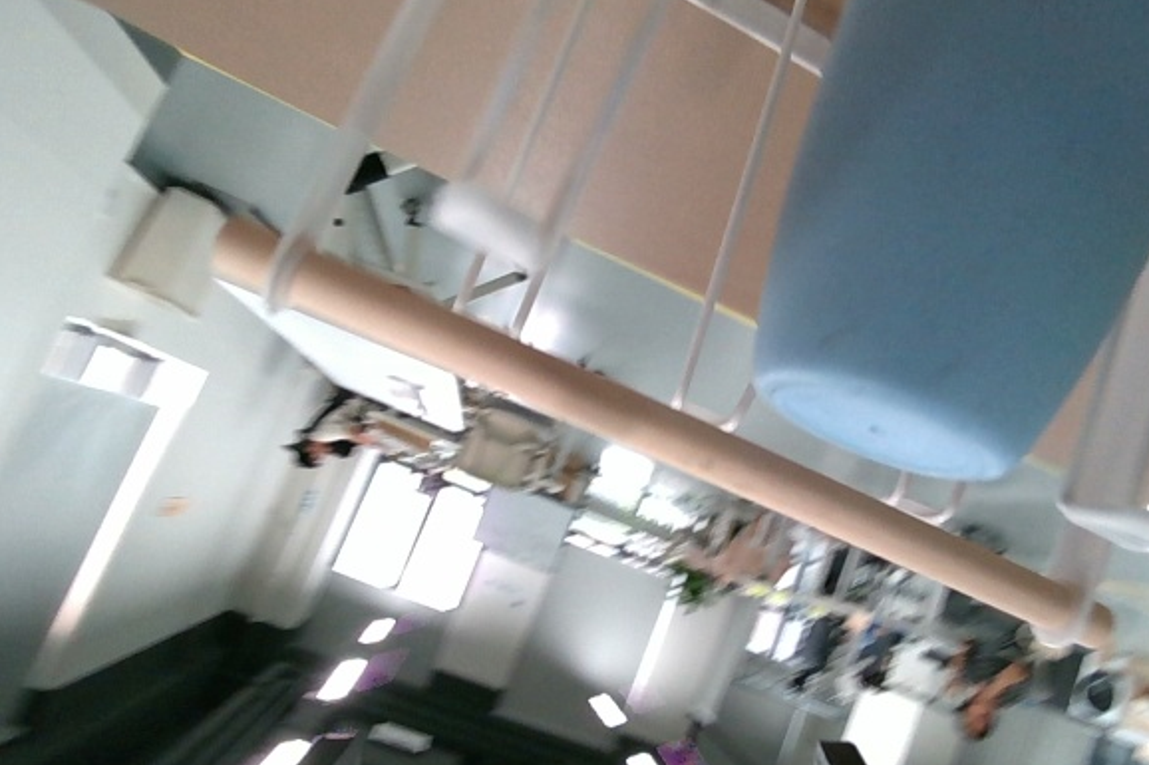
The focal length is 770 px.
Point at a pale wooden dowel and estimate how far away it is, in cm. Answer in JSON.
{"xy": [655, 440], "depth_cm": 18.9}
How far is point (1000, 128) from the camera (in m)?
0.136
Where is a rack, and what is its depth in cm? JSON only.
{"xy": [738, 215], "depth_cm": 24.1}
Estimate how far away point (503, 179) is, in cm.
50.4
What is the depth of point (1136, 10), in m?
0.134
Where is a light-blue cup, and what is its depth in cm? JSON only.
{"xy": [990, 215], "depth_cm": 13.5}
